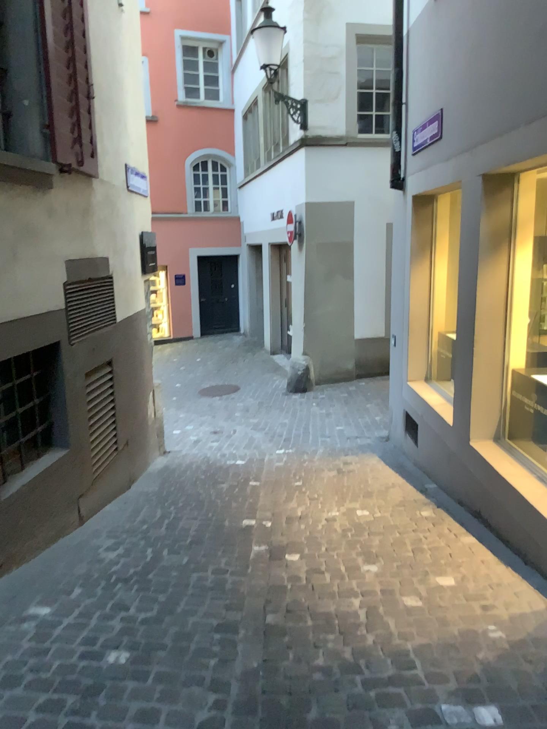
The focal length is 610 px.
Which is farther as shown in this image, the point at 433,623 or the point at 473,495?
the point at 473,495

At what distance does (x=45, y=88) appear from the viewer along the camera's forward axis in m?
3.49

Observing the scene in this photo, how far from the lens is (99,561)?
3.25 m

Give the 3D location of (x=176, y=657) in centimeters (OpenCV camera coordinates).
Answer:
(-37, 117, 235)

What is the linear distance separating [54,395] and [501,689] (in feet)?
9.26

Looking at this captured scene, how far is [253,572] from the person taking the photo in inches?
125

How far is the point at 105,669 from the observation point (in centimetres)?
224

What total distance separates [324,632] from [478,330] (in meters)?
2.30

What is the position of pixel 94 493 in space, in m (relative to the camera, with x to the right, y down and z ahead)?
(-1.24, 0.94, 4.20)

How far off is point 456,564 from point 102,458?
8.31 ft

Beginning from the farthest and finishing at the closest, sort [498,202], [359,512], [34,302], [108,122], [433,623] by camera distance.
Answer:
[108,122], [359,512], [498,202], [34,302], [433,623]

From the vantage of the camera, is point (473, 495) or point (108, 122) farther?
point (108, 122)

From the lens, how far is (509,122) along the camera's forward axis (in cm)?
325

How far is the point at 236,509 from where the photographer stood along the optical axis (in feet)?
14.0

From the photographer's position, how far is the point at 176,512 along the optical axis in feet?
13.7

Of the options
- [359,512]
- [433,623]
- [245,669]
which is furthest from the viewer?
[359,512]

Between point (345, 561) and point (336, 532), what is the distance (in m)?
0.46

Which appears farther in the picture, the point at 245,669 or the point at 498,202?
the point at 498,202

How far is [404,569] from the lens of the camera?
316 centimetres

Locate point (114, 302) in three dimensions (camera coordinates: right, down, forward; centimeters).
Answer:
(-120, -41, 457)

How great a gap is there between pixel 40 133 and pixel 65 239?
0.60 m

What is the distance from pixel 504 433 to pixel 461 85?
7.63 feet

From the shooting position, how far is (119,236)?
4684mm
